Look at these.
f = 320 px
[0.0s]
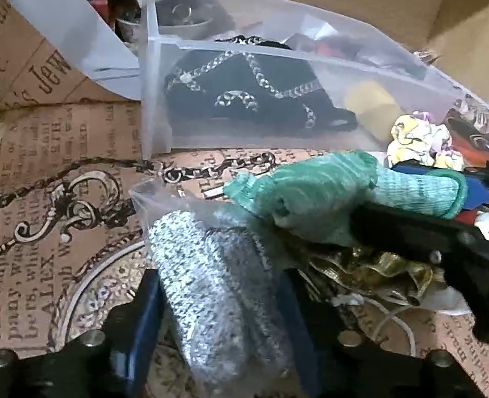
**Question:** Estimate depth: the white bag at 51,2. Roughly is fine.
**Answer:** approx. 18 centimeters

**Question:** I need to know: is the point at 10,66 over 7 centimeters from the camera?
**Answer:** yes

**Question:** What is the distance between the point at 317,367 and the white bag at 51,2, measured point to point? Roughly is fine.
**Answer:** approx. 28 centimeters

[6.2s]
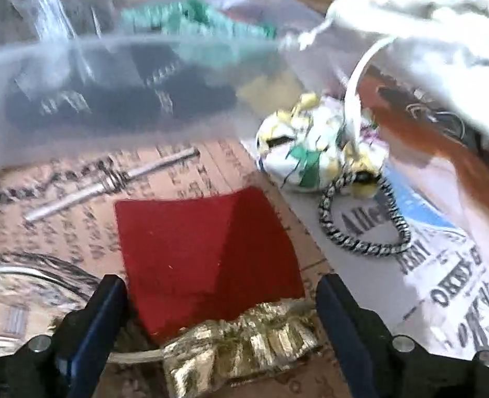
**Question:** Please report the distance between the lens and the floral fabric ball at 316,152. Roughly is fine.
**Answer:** approx. 17 centimeters

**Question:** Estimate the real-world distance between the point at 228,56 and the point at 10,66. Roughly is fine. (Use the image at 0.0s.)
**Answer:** approx. 16 centimeters

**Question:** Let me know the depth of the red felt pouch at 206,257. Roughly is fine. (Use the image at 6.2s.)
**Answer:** approx. 14 centimeters

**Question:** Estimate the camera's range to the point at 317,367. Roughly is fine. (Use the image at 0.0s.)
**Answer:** approx. 7 centimeters

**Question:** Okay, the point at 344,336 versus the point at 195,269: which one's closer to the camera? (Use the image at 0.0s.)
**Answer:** the point at 344,336

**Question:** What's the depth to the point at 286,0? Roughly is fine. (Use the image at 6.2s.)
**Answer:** approx. 26 centimeters

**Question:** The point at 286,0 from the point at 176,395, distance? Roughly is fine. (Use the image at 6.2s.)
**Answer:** approx. 31 centimeters

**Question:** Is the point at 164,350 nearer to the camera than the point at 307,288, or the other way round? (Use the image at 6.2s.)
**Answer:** the point at 164,350

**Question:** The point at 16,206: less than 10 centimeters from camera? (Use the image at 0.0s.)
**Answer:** no

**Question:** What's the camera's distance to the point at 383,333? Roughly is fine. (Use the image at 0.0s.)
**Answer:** approx. 13 centimeters

